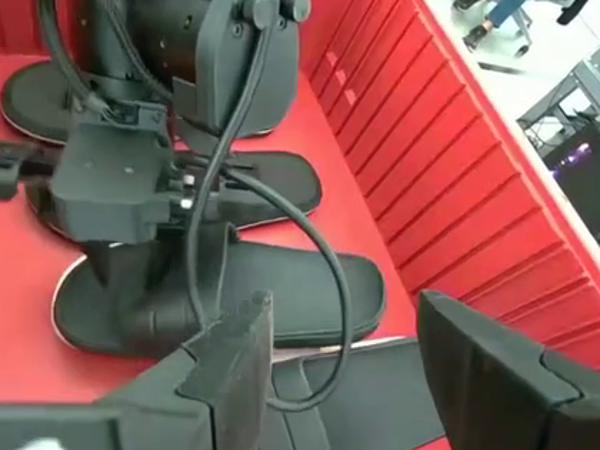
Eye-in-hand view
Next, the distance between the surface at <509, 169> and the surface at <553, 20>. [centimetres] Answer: 441.0
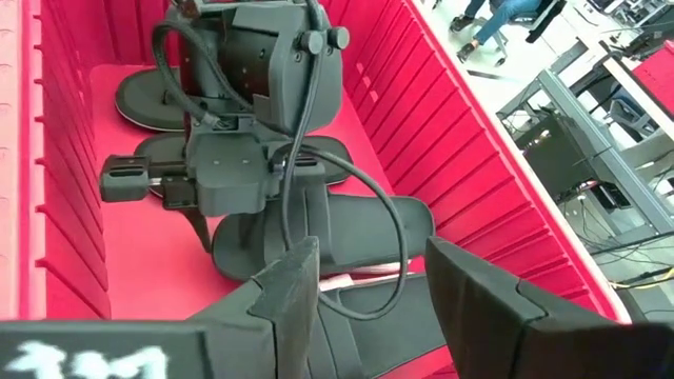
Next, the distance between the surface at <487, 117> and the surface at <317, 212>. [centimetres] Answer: 22.5
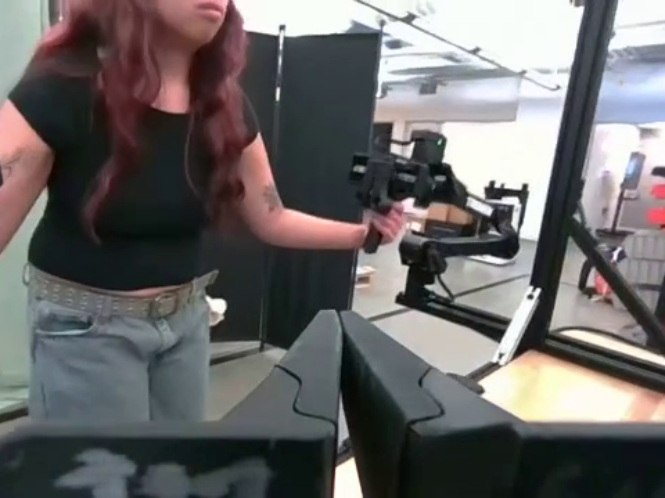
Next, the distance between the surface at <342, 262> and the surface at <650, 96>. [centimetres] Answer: 418.6
